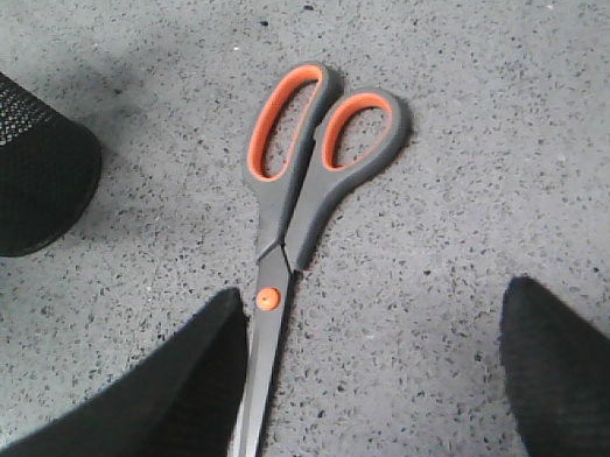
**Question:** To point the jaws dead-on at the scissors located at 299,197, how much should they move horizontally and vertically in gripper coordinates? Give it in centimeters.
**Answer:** left: 3.4, then down: 3.2

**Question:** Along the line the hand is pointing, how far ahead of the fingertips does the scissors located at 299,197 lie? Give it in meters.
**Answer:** 0.141

